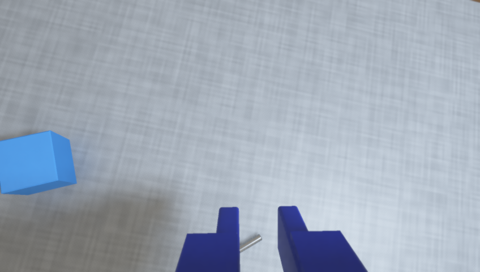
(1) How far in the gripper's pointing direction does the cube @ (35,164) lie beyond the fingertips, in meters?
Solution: About 0.068 meters, forward only.
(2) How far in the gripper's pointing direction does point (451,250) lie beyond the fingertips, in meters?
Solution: About 0.111 meters, forward only.
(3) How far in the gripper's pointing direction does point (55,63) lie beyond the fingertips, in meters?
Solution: About 0.136 meters, forward only.
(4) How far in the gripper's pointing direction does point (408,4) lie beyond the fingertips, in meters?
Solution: About 0.203 meters, forward only.
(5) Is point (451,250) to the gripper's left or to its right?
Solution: I'm going with right.
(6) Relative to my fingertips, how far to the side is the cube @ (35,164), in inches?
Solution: 6.0 inches to the left, roughly.
